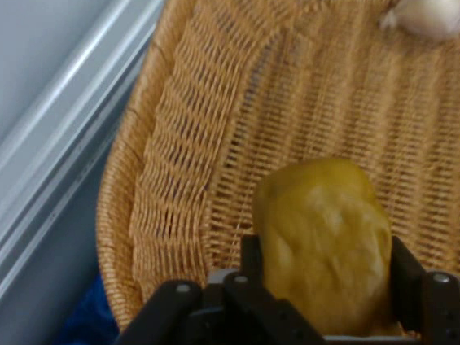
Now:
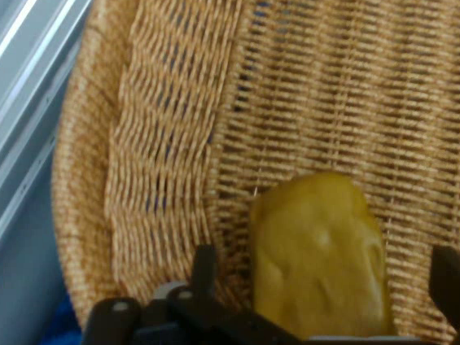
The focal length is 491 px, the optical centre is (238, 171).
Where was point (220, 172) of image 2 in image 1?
[212, 211]
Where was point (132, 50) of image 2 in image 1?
[155, 123]
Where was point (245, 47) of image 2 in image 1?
[236, 122]
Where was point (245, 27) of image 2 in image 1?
[237, 107]
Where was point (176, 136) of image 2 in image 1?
[181, 183]
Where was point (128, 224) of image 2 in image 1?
[143, 243]
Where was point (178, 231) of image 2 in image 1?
[179, 252]
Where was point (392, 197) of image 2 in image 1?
hidden
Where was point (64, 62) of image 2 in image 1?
[96, 119]
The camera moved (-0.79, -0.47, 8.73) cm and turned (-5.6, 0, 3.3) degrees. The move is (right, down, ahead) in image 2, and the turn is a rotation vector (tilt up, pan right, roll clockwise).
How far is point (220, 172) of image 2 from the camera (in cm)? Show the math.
In image 1: (212, 211)
Lens distortion: small
Corrected for the turn = (212, 211) rotated by (5.6, 0, -3.3) degrees = (213, 164)
Shift in y = 164 - 172 = -8 px, too small to triangulate
Depth ≈ 23.8 cm
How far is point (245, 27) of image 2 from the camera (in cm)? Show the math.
In image 1: (237, 107)
Lens distortion: small
Corrected for the turn = (237, 107) rotated by (5.6, 0, -3.3) degrees = (232, 58)
Shift in y = 58 - 27 = 31 px
Pixels from centre = 58 - 171 = -113 px
Depth = (focal length · move down - pixels from centre · move ahead) / shift = (491 · (-0.47) - (-113) · 8.73) / 31 = (-230.77 - (-986.49)) / 31 = 755.72 / 31 = 24.4 cm
